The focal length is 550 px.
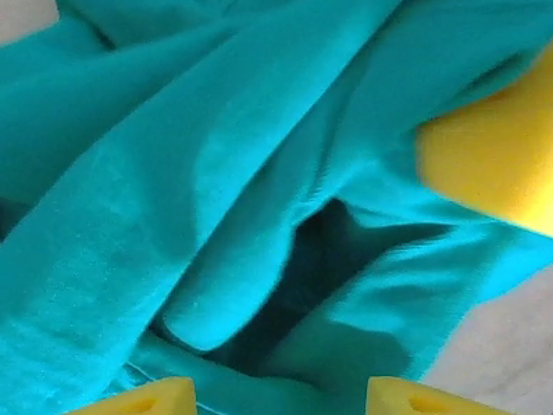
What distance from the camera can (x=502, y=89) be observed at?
90 millimetres

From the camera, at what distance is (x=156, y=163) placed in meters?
0.11

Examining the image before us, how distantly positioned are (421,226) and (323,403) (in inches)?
1.95

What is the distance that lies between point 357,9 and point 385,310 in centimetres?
7.0

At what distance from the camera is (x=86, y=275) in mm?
121

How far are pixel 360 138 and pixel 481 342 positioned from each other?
283 mm

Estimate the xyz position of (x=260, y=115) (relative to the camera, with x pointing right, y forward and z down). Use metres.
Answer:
(-0.003, 0.102, -0.017)

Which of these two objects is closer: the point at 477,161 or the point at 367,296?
the point at 477,161

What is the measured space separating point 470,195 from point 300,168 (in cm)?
3.2

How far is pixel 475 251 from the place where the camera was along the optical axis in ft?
0.40

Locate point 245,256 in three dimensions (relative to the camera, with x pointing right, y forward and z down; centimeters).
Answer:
(-0.7, 11.7, 1.0)

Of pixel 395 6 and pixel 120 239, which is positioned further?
pixel 120 239

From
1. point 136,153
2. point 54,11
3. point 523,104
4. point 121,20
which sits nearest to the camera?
point 523,104

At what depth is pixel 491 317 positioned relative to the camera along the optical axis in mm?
349

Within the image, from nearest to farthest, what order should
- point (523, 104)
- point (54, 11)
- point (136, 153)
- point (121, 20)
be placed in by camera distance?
point (523, 104)
point (136, 153)
point (121, 20)
point (54, 11)

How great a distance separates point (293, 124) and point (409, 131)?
2.1cm

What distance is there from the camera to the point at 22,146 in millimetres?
162

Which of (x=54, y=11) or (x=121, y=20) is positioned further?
(x=54, y=11)

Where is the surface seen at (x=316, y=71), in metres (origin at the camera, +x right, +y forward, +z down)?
(0.007, 0.098, -0.024)

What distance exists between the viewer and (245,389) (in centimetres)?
13.5

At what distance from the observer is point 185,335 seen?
0.13 meters

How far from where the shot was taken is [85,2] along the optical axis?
256 mm

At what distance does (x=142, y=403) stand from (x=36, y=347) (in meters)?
0.06
